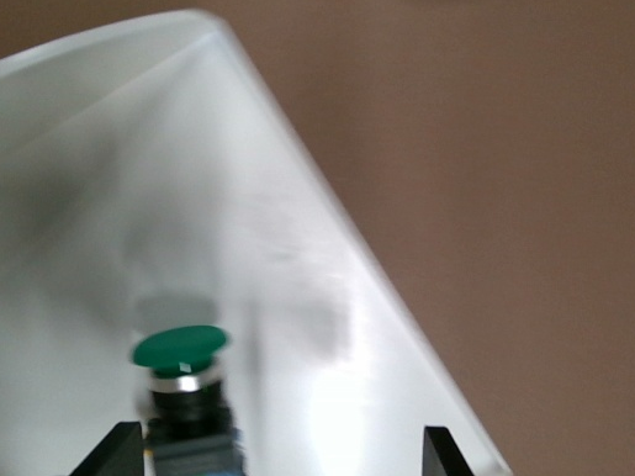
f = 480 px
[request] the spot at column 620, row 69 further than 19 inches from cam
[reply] No.
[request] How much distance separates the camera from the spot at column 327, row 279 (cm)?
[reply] Approximately 25.4 centimeters.
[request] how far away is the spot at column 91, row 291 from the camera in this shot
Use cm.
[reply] 23.4 centimeters, roughly.
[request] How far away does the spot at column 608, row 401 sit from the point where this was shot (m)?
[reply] 0.320 meters from the camera.
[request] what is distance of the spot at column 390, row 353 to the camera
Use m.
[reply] 0.262 meters.
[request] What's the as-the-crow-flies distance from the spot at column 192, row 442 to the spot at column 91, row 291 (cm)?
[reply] Best guess: 8.9 centimeters.
